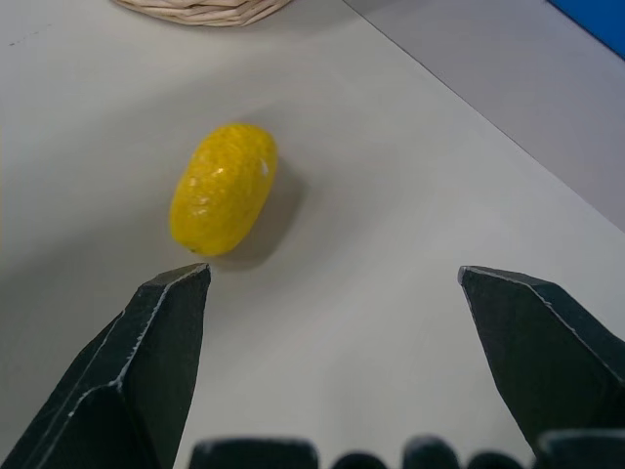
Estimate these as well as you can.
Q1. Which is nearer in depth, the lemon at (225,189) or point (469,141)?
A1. The lemon at (225,189)

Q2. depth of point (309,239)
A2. Roughly 0.227 meters

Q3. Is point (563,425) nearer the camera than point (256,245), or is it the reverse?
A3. Point (563,425)

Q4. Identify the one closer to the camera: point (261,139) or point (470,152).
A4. Point (261,139)

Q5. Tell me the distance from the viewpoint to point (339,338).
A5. Roughly 0.204 meters

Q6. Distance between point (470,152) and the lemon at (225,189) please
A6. Roughly 0.183 meters

